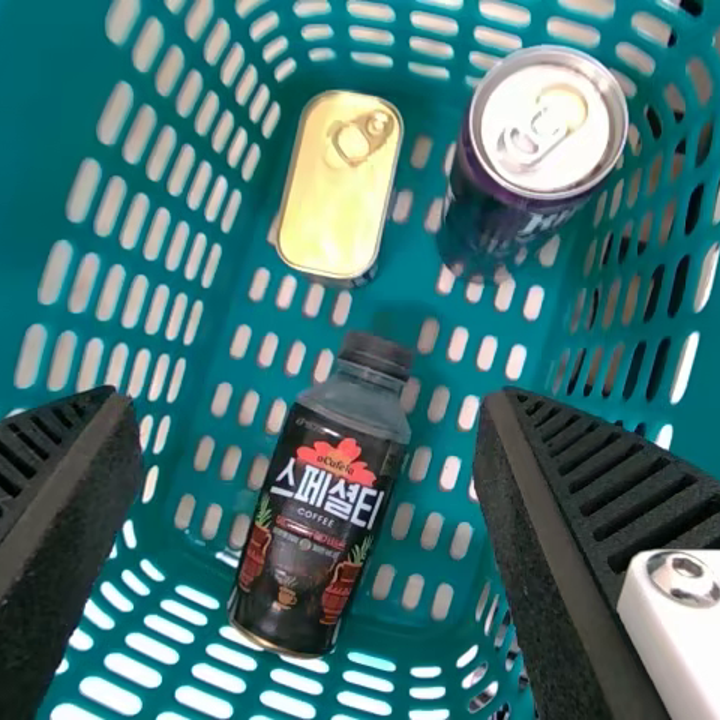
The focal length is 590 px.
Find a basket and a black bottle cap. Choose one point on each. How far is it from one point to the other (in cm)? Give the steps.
Basket: at (77, 243), depth ≈ 23.2 cm
Black bottle cap: at (365, 348), depth ≈ 30.1 cm
Offset in the image plane ≈ 12.4 cm
Depth offset = 30.1 - 23.2 = 6.9 cm
Distance = √(offset in the image plane² + depth offset²) = √(12.4² + 6.9²) = 14.2 cm
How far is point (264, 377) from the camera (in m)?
0.362
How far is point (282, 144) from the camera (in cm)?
36.4
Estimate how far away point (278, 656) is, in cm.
29.4
